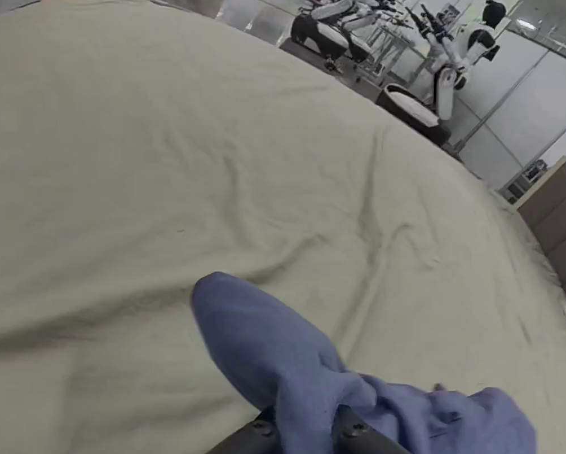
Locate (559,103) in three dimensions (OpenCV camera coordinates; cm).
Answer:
(256.4, -130.3, 215.7)

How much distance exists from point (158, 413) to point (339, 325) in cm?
18.2

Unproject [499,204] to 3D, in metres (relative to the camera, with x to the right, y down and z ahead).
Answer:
(0.875, -0.117, 1.112)

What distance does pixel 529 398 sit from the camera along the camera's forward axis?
0.360 metres

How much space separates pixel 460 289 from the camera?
0.458 m

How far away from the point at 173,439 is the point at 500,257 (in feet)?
2.678

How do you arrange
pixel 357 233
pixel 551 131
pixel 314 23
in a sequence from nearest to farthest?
1. pixel 357 233
2. pixel 551 131
3. pixel 314 23

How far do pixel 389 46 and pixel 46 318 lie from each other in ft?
16.094

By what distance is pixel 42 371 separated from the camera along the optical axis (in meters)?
0.151

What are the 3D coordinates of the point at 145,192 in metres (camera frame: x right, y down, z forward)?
(-0.134, -0.036, 0.295)

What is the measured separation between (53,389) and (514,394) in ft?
1.821

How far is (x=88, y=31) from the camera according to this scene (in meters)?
0.508

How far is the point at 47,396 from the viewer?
0.470ft

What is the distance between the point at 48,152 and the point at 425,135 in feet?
9.225

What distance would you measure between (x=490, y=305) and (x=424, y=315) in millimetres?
225

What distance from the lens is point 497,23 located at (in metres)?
1.963

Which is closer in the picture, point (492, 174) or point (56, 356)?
point (56, 356)

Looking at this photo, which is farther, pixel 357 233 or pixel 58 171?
pixel 357 233

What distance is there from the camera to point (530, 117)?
2491 mm

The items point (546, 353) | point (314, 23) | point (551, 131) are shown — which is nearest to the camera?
point (546, 353)

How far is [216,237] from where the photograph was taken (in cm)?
29.7

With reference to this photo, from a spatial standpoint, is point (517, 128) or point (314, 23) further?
point (314, 23)

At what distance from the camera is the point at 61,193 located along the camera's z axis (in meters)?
0.248
